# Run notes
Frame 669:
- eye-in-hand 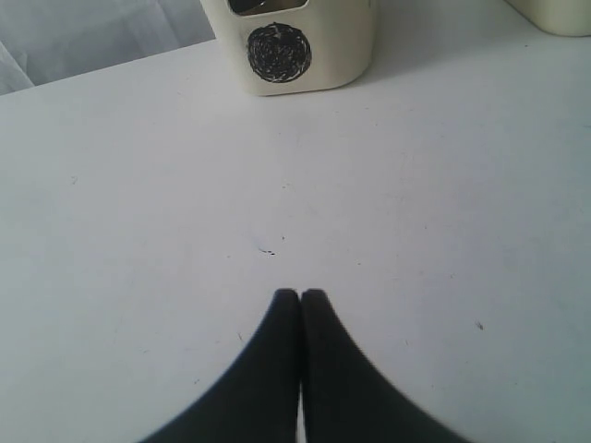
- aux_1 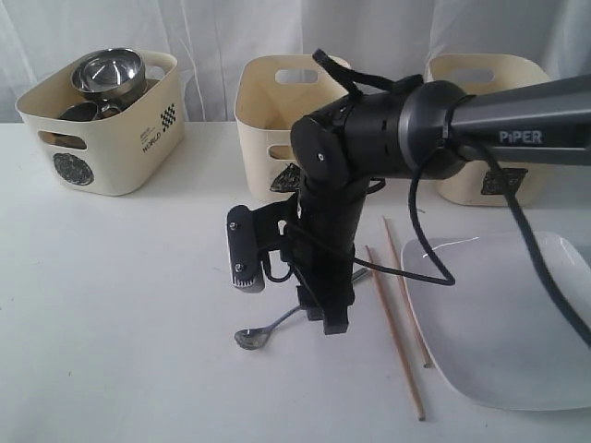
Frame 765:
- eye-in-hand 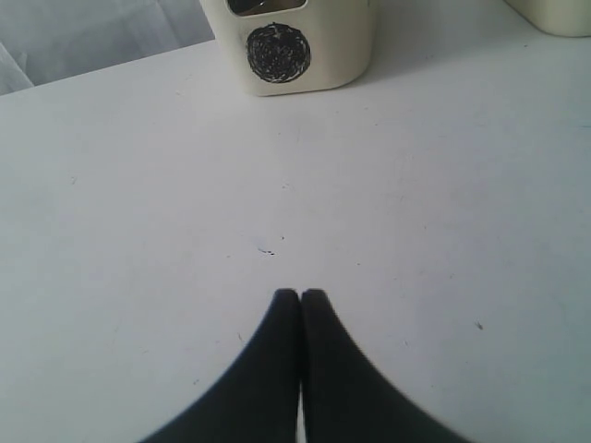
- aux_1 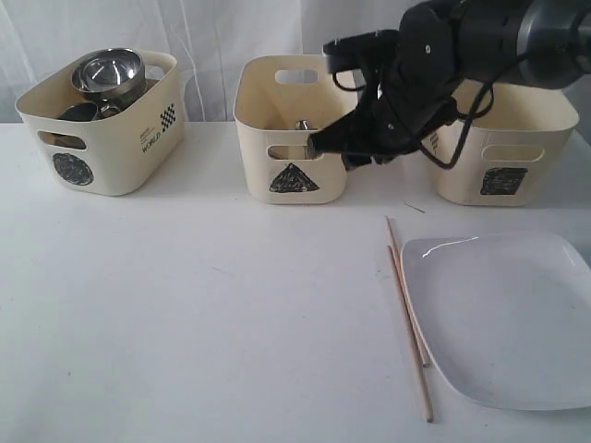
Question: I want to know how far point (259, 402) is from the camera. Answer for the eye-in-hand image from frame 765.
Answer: 6.9 cm

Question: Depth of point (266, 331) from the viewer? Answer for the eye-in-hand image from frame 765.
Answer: 9.3 cm

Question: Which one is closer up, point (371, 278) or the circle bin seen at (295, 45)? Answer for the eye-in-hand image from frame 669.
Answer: Point (371, 278)

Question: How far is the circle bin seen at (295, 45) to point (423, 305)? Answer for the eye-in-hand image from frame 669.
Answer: 29.1 cm

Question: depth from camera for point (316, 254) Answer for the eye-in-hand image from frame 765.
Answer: 31.4 cm

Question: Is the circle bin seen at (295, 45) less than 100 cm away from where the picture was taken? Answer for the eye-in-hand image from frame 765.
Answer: Yes

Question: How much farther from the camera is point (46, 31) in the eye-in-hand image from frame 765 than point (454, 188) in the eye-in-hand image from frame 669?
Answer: 40.0 cm

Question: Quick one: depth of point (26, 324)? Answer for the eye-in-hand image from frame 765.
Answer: 32.9 cm

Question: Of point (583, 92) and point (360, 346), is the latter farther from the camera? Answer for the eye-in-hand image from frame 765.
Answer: No

